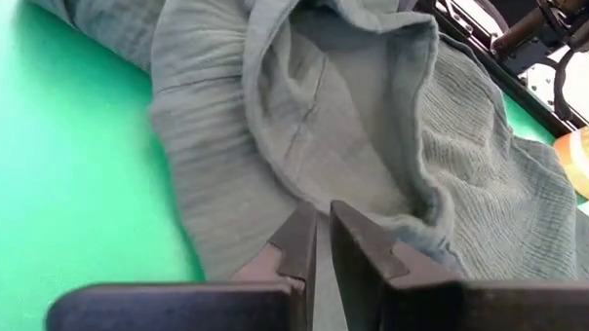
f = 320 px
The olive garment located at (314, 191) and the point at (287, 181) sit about 1.9 cm from each other.
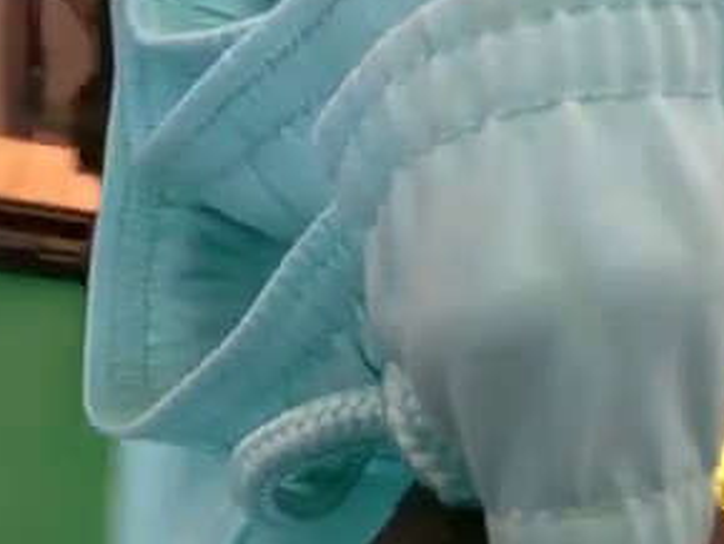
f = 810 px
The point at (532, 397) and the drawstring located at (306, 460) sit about 4.7 cm from each other.
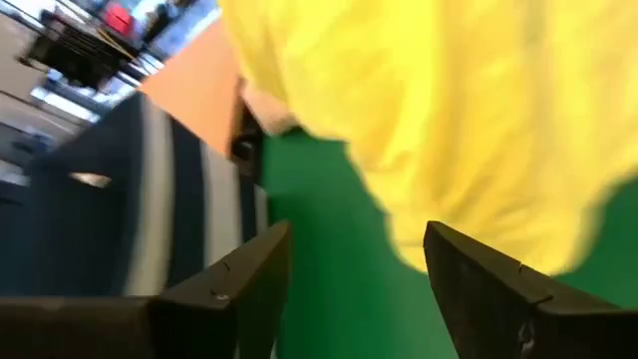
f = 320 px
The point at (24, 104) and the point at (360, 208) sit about 413.3 cm from each other.
